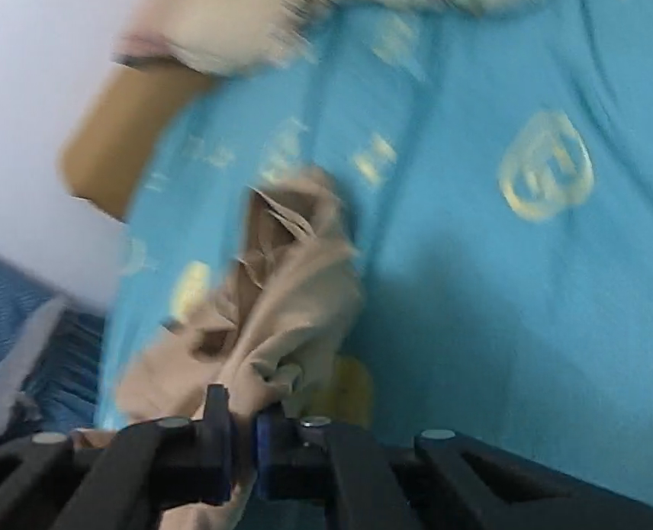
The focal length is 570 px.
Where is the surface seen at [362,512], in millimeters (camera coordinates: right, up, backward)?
(6, -32, -68)

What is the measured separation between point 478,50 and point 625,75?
165 millimetres

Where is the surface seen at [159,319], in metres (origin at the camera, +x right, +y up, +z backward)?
(-0.198, -0.065, -0.651)

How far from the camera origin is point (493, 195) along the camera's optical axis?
344 mm

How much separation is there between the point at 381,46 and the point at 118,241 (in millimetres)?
972

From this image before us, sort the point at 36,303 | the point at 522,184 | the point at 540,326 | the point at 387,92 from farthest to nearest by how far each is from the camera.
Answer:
the point at 36,303 > the point at 387,92 > the point at 522,184 > the point at 540,326

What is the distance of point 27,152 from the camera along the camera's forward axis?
118.7 cm

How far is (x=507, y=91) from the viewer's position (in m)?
0.385

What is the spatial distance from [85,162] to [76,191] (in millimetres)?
67

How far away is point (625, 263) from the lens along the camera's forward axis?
24.8 centimetres

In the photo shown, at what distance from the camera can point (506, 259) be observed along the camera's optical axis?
12.10 inches

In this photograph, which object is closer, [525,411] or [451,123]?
[525,411]

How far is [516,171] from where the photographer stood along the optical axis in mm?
339

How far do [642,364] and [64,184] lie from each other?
1.211m

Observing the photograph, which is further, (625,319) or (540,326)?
(540,326)

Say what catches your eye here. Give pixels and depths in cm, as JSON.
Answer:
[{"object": "sheet", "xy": [608, 285], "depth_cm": 24.9}]

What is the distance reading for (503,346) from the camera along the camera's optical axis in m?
0.275

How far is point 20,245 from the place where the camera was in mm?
1302
